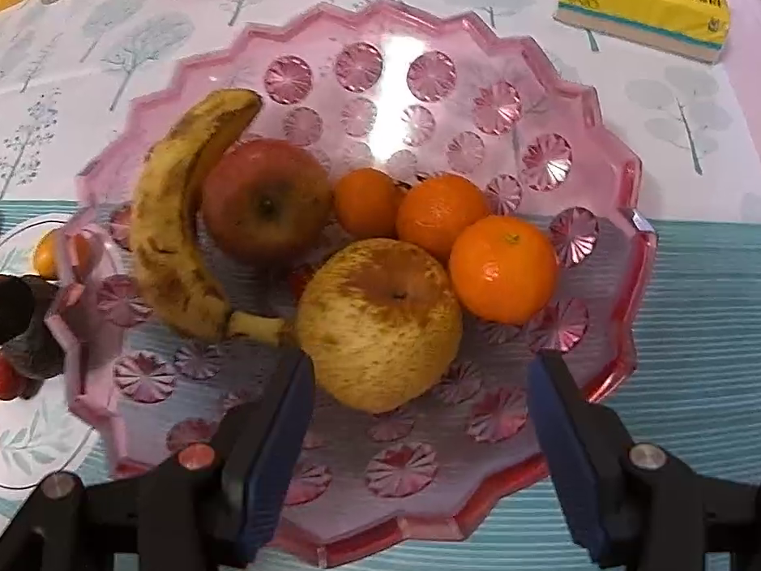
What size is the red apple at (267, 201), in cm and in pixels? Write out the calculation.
Real size ~ 6.1 cm
Endpoints: (236, 259), (297, 146)
Size in pixels = sqrt((297 - 236)**2 + (259 - 146)**2) = 128 px
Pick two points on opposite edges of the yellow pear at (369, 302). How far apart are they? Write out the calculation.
Real size ~ 6.5 cm
Endpoints: (342, 248), (417, 396)
Size in pixels = sqrt((417 - 342)**2 + (396 - 248)**2) = 166 px
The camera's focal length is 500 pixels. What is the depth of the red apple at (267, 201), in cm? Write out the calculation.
Distance from the camera = focal length * real size / size in pixels = 500 * 6.1 / 128 = 23.8 cm
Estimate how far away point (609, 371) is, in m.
0.157
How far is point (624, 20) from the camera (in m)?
0.326
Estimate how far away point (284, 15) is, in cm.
38.0
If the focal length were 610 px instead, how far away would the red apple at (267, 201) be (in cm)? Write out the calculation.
Distance from the camera = focal length * real size / size in pixels = 610 * 6.1 / 128 = 29.1 cm
